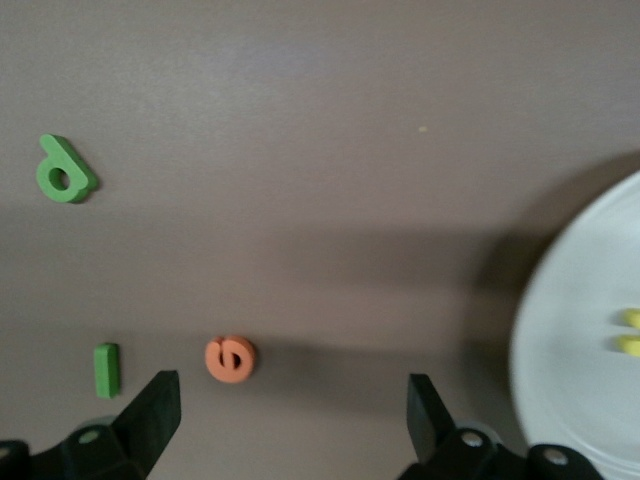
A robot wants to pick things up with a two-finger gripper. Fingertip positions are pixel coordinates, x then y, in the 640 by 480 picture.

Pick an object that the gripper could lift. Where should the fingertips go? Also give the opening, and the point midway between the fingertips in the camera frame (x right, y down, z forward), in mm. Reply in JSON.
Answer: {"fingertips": [[34, 198], [95, 143]], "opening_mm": 47, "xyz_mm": [-136, -37, 203]}

